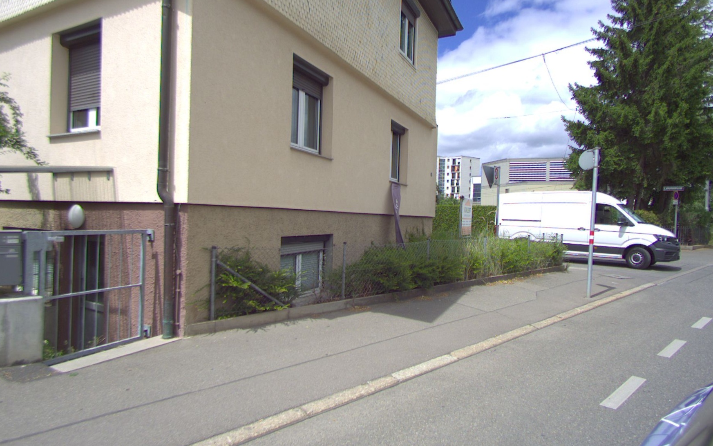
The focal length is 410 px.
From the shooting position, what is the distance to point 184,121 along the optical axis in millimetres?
4371

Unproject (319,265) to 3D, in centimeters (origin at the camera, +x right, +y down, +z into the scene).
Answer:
(-60, 64, 643)

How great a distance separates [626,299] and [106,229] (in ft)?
28.8

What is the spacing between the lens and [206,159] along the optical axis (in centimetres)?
458

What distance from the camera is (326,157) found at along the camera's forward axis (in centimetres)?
683

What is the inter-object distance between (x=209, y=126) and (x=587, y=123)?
2439 cm

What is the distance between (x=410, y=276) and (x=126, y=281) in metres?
4.04

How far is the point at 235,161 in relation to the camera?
4.97m

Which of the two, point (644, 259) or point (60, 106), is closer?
point (60, 106)

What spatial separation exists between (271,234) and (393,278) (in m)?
2.18

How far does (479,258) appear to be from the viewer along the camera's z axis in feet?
27.6

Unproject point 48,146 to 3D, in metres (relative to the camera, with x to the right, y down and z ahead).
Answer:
(-4.35, -1.04, 5.62)

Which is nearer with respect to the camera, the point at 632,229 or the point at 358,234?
the point at 358,234

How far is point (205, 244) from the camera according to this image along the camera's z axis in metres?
4.62

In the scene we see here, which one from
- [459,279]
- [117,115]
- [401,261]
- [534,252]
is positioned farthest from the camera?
[534,252]

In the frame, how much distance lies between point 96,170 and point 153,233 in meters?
1.30

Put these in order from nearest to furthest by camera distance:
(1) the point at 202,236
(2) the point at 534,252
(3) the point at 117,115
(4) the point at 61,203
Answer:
1. (1) the point at 202,236
2. (3) the point at 117,115
3. (4) the point at 61,203
4. (2) the point at 534,252

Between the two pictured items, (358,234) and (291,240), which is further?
(358,234)

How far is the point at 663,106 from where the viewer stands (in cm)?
2008

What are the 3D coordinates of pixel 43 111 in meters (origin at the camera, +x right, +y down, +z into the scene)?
(-4.47, -1.53, 5.67)

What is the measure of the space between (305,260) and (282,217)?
149 cm

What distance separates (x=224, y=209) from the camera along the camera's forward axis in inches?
191

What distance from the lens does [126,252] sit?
15.5ft
